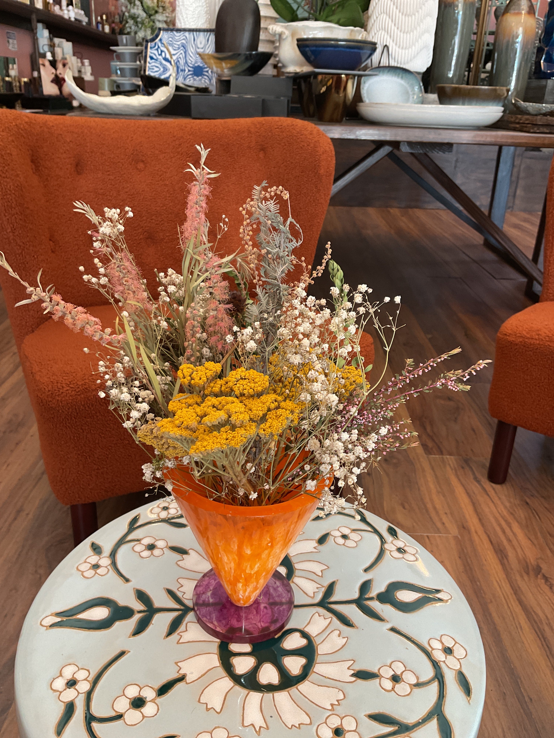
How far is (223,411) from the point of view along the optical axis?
0.44 metres

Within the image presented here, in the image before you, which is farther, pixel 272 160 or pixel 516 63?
pixel 516 63

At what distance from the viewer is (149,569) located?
688 mm

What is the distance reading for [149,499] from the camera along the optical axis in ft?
4.58

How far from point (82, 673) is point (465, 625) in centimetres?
39

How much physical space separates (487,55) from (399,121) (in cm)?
145

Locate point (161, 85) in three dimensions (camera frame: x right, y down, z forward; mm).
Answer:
(-405, -990, 2057)

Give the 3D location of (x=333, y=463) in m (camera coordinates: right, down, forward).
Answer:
(0.05, 0.08, 0.50)

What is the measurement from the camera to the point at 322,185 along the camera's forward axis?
53.2 inches

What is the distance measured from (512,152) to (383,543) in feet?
9.91

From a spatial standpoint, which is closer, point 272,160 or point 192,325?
point 192,325

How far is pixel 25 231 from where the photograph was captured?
1133mm

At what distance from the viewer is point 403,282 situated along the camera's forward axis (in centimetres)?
306

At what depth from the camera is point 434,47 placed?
236 centimetres

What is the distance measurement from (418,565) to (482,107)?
1638mm

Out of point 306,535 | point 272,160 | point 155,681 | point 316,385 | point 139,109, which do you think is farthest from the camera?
point 139,109

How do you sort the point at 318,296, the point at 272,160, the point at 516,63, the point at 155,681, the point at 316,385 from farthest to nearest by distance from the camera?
the point at 318,296
the point at 516,63
the point at 272,160
the point at 155,681
the point at 316,385

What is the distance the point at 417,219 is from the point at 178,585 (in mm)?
4112

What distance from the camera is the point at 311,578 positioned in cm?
69

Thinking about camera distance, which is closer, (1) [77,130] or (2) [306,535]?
(2) [306,535]

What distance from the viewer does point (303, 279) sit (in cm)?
55

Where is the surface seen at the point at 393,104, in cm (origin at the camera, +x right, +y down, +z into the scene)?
(37, -84, 186)

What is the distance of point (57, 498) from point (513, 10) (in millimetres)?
2241
